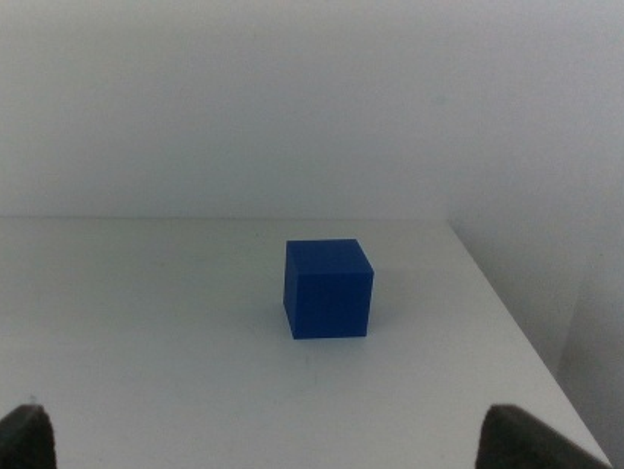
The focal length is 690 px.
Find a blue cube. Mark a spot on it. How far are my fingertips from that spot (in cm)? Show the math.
Where the fingertips would meet: at (268, 456), depth ~ 11.9 cm
Blue cube: at (329, 273), depth ~ 44.8 cm
Forward = object depth - fingertip depth = 44.8 - 11.9 = 32.9 cm
Right of the fingertips ~ 5.8 cm
Down from the fingertips ~ -3.1 cm
Distance = sqrt(forward**2 + right**2 + down**2) = sqrt(32.9**2 + 5.8**2 + (-3.1)**2) = 33.6 cm
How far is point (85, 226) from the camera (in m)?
0.629
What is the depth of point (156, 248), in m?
0.591
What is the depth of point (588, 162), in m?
0.633
